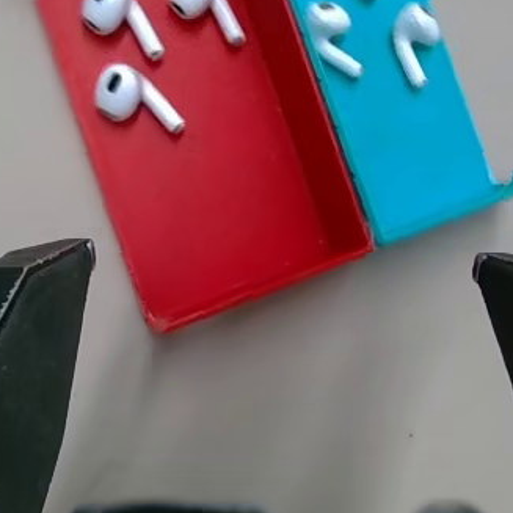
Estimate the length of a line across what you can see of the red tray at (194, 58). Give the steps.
True span ≈ 7.9 cm
Edge pixels: (71, 101), (295, 24)
Apparent span = √((295 − 71)² + (101 − 24)²) = 237 px
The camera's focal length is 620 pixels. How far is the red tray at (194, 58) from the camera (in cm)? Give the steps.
Distance from the camera = focal length × true span ÷ apparent span = 620 × 7.9 ÷ 237 = 20.7 cm
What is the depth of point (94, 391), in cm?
20.1
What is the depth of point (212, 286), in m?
0.211
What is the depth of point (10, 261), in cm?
8.2
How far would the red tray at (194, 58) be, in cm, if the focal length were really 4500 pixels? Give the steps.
Distance from the camera = focal length × true span ÷ apparent span = 4500 × 7.9 ÷ 237 = 150.0 cm
